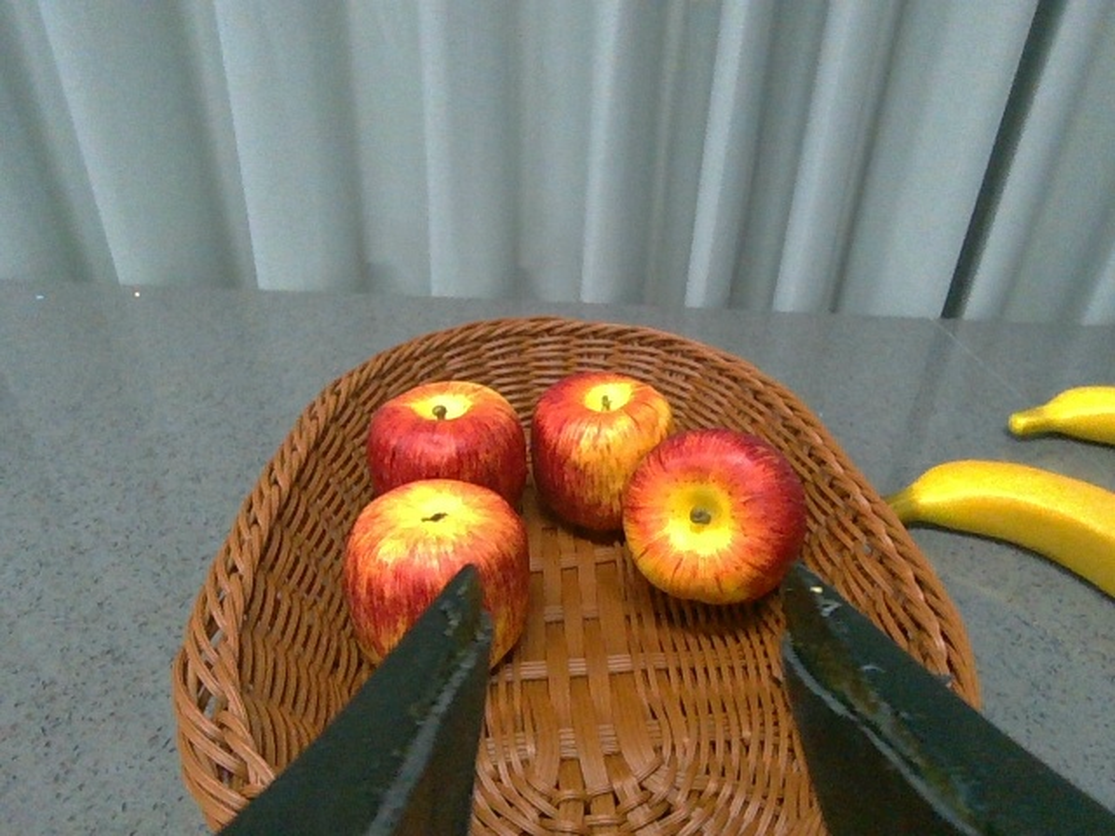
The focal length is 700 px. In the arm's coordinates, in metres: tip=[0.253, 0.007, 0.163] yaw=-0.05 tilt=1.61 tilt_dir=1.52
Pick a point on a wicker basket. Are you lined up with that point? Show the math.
Wicker basket: at (636, 714)
Where the gripper would land if lowered vertically: below the image
Offset right in the image ≈ 0.026 m
Offset up in the image ≈ 0.093 m
Image right, in the arm's axes = (cos(yaw), sin(yaw)) = (cos(-0.05), sin(-0.05)) = (0.999, -0.050)
Image up, in the arm's axes = (-sin(yaw), cos(yaw)) = (0.050, 0.999)
Move = offset right × image right + offset up × image up = 0.026 × (0.999, -0.050) + 0.093 × (0.050, 0.999) = (0.031, 0.092) m
New position = tip + move = (0.253, 0.007) + (0.031, 0.092) = (0.284, 0.099) m
Distance to move = √(0.031² + 0.092²) = 0.097 m
Lined up (within 0.02 m)? 0.097 ≥ 0.02, so no
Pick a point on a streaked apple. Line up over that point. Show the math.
Streaked apple: at (715, 500)
Where the gripper would land if lowered vertically: below the image
Offset right in the image ≈ 0.054 m
Offset up in the image ≈ 0.138 m
Image right, in the arm's axes = (cos(yaw), sin(yaw)) = (cos(-0.05), sin(-0.05)) = (0.999, -0.050)
Image up, in the arm's axes = (-sin(yaw), cos(yaw)) = (0.050, 0.999)
Move = offset right × image right + offset up × image up = 0.054 × (0.999, -0.050) + 0.138 × (0.050, 0.999) = (0.061, 0.135) m
New position = tip + move = (0.253, 0.007) + (0.061, 0.135) = (0.314, 0.142) m
Distance to move = √(0.061² + 0.135²) = 0.148 m
Lined up already (within 0.02 m)? 0.148 ≥ 0.02, so no
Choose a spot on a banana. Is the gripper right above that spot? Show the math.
Banana: at (1047, 512)
Where the gripper would land if lowered vertically: below the image
Offset right in the image ≈ 0.238 m
Offset up in the image ≈ 0.200 m
Image right, in the arm's axes = (cos(yaw), sin(yaw)) = (cos(-0.05), sin(-0.05)) = (0.999, -0.050)
Image up, in the arm's axes = (-sin(yaw), cos(yaw)) = (0.050, 0.999)
Move = offset right × image right + offset up × image up = 0.238 × (0.999, -0.050) + 0.200 × (0.050, 0.999) = (0.248, 0.188) m
New position = tip + move = (0.253, 0.007) + (0.248, 0.188) = (0.501, 0.195) m
Distance to move = √(0.248² + 0.188²) = 0.311 m
Lined up (within 0.02 m)? 0.311 ≥ 0.02, so no
